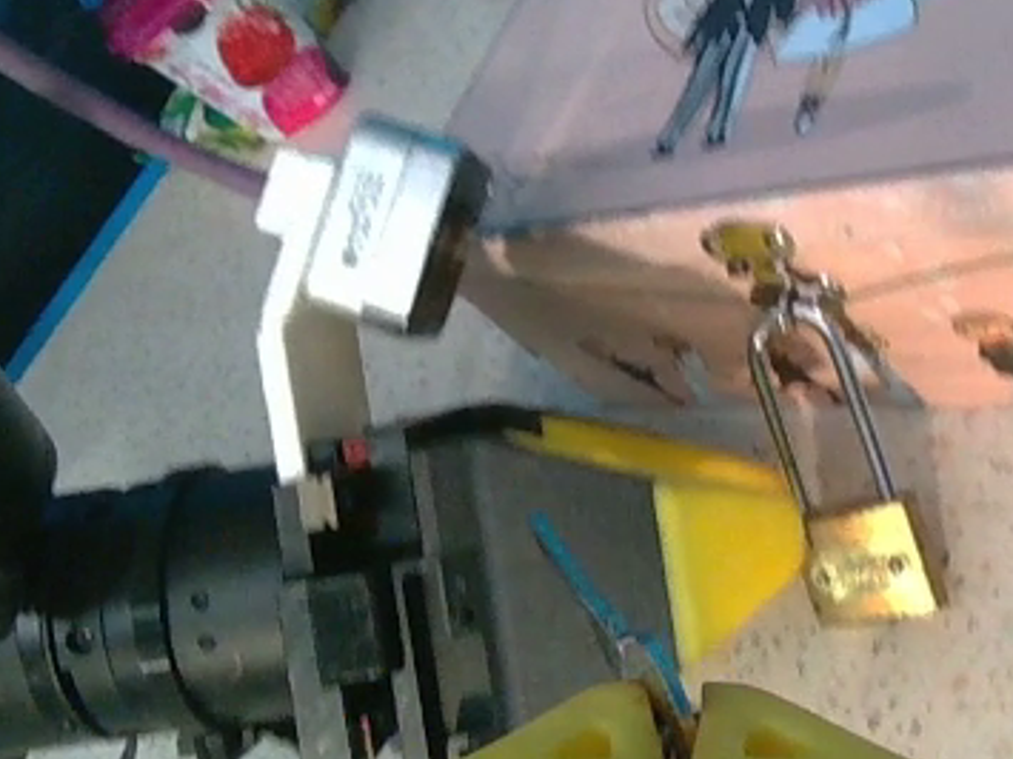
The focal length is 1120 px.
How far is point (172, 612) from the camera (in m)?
0.224
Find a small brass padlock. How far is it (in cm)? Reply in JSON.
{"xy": [868, 569], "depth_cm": 24.5}
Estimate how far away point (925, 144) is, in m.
0.208
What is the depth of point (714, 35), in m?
0.273
